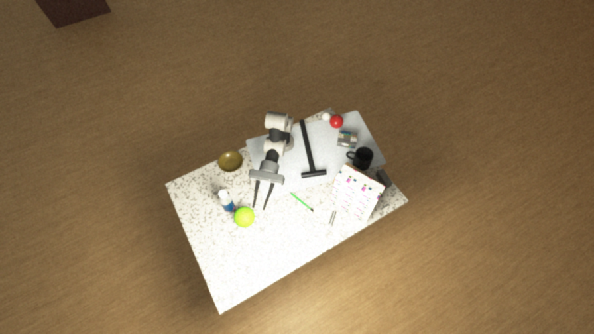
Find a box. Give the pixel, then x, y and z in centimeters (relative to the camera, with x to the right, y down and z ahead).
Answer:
(347, 139), at (22.6, -12.4, 141.6)

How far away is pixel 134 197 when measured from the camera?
2.000m

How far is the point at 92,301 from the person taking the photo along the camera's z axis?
1.690 m

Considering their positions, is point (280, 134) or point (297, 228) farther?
point (297, 228)

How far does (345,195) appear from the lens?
3.793ft

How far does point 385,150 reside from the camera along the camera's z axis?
2.178 metres

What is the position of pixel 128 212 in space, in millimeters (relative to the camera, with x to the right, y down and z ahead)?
(-1043, 282, 1950)

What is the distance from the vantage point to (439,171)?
6.864 ft

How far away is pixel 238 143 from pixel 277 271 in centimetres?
124.0

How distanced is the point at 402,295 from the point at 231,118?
5.294 feet

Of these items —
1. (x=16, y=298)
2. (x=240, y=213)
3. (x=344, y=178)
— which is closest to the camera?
(x=344, y=178)

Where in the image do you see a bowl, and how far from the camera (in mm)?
[230, 161], 1390 mm

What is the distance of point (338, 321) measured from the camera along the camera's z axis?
1640 millimetres

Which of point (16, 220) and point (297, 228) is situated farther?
point (16, 220)

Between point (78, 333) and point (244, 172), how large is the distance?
49.06 inches

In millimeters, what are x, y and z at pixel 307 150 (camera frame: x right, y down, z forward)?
(48, -72, 1391)

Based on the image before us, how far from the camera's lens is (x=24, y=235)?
6.155ft

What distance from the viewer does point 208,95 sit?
2440 mm

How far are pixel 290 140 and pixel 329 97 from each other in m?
1.146

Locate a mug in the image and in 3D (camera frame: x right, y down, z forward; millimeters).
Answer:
[362, 156], at (293, -49, 1397)

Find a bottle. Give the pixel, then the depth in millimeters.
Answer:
(226, 201), 1182 millimeters
